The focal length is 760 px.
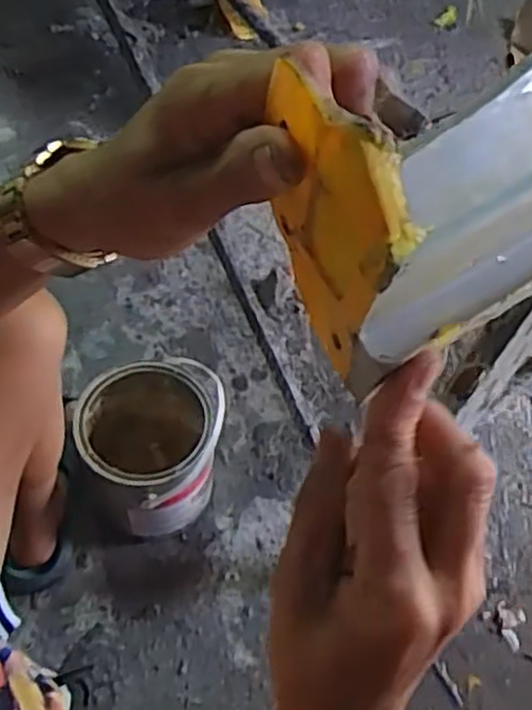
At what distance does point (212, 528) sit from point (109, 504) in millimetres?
143

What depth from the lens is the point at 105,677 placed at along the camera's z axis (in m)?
0.93

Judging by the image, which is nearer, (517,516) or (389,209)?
(389,209)

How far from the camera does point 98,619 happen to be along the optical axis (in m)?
0.97

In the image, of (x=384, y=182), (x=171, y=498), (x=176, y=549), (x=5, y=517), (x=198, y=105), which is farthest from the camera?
(x=176, y=549)

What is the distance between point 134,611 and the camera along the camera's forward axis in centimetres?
98.2

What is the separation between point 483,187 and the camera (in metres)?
0.23

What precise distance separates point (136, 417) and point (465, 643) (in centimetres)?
53.9

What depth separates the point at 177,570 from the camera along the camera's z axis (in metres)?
1.01

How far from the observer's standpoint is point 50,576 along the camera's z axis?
38.30 inches

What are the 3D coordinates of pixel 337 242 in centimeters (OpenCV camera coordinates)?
(2.2, -3.5, 23.4)

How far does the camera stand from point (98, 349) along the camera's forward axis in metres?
1.18

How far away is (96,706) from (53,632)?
0.11 m

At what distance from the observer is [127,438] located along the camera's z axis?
107.9cm

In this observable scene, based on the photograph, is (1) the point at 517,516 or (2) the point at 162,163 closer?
(2) the point at 162,163

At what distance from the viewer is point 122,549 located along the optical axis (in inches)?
40.07

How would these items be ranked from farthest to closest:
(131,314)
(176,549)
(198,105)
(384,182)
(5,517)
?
(131,314) > (176,549) > (5,517) > (198,105) > (384,182)

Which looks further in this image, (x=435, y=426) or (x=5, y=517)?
(x=5, y=517)

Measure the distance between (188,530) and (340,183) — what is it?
88.5 centimetres

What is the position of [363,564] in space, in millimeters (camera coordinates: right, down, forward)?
(32, 70, 249)

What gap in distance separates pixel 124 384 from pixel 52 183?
66.4 cm

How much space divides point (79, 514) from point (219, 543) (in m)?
0.19

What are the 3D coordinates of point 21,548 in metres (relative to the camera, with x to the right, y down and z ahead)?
(-0.297, 0.236, 0.927)
